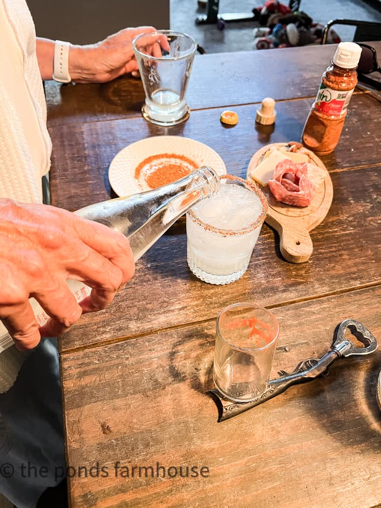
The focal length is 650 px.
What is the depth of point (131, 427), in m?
0.586
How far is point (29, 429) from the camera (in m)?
0.780
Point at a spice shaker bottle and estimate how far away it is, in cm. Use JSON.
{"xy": [332, 100], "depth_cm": 80.5}
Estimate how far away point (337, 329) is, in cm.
65.4
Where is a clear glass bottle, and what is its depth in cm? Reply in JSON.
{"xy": [153, 209], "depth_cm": 64.8}
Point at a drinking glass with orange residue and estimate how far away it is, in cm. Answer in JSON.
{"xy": [244, 351], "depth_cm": 57.0}
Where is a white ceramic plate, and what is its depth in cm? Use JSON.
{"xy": [156, 148], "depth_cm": 84.4}
